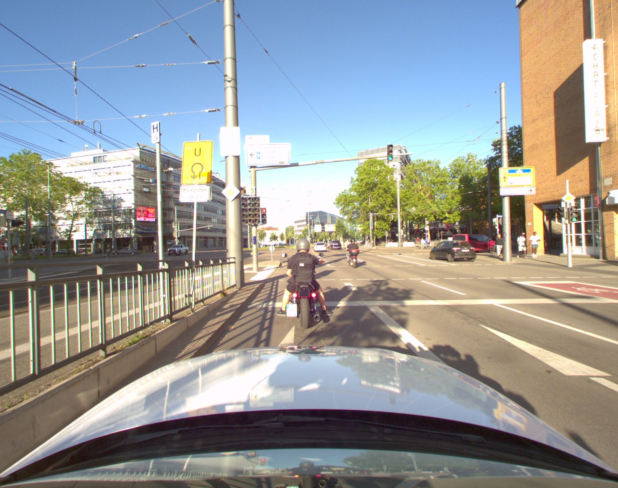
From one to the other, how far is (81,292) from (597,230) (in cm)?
2456

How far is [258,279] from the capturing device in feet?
36.7

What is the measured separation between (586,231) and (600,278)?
9501 millimetres

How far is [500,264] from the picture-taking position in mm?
17593

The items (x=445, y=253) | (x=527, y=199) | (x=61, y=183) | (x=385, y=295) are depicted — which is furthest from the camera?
(x=61, y=183)

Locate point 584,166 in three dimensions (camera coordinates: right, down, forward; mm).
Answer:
(16910, -4724, 17754)

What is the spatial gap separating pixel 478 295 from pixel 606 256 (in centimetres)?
1530

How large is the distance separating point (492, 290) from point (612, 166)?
14.8m

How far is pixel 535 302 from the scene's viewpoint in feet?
22.8

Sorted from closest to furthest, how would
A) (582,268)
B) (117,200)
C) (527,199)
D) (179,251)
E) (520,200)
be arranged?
1. (582,268)
2. (527,199)
3. (520,200)
4. (179,251)
5. (117,200)

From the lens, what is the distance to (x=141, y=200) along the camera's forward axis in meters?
63.3

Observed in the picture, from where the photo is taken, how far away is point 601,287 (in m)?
8.90

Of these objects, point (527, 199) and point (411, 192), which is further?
point (411, 192)

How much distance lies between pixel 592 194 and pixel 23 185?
76.4m

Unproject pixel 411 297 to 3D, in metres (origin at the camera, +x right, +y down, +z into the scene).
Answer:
(3.17, 1.65, 8.85)

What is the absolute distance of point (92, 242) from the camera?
65.5 meters

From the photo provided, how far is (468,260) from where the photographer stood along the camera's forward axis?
807 inches

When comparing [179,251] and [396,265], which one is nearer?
[396,265]

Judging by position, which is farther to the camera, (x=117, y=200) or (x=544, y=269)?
(x=117, y=200)

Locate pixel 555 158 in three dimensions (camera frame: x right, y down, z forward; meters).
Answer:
(16.82, -5.76, 19.64)

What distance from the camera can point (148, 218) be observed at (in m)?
64.8

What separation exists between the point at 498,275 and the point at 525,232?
1048cm

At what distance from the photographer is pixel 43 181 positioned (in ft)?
161
